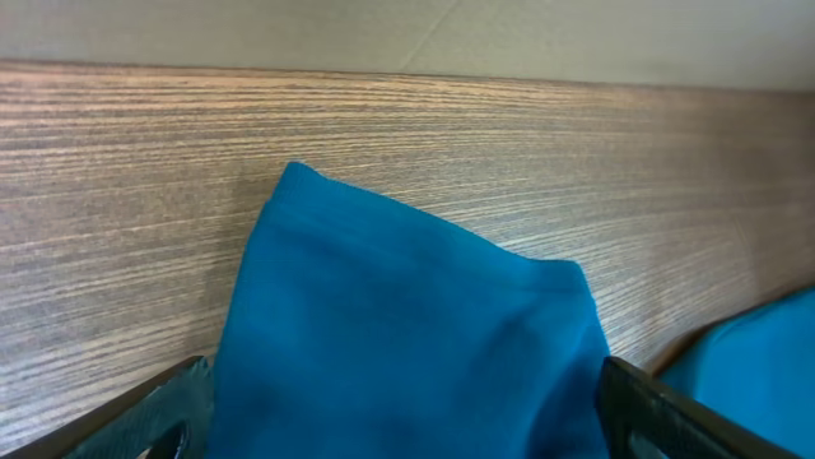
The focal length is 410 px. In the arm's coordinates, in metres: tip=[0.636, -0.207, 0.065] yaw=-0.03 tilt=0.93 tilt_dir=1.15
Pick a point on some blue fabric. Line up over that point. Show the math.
Blue fabric: pixel (414, 348)
Spot straight below the gripper: (319, 381)
Offset right in the image ≈ 0.039 m
Offset up in the image ≈ 0.014 m
Image right, in the arm's axes = (cos(yaw), sin(yaw)) = (cos(-0.03), sin(-0.03)) = (1.000, -0.030)
Image up, in the arm's axes = (-sin(yaw), cos(yaw)) = (0.030, 1.000)
Move = offset right · image right + offset up · image up = 0.039 · (1.000, -0.030) + 0.014 · (0.030, 1.000) = (0.039, 0.013) m
Goal = tip + move = (0.636, -0.207) + (0.039, 0.013) = (0.675, -0.194) m
Distance to move = √(0.039² + 0.013²) = 0.041 m
Lined up already (within 0.02 m)? 0.041 ≥ 0.02, so no
